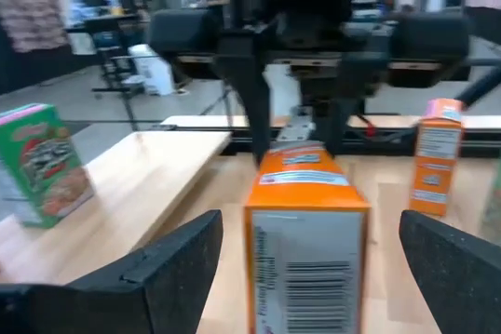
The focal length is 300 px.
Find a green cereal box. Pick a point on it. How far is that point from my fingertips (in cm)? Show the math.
Where the fingertips would meet: pixel (312, 222), depth ≈ 11.0 cm
Green cereal box: pixel (34, 171), depth ≈ 31.6 cm
Ahead = object depth - fingertip depth = 31.6 - 11.0 = 20.6 cm
Right of the fingertips ≈ -27.4 cm
Down from the fingertips ≈ -1.7 cm
Straight-line distance = √(ahead² + right² + down²) = √(20.6² + (-27.4)² + (-1.7)²) = 34.3 cm
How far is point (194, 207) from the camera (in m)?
0.422
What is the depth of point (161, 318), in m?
0.066
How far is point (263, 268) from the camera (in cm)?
9.2
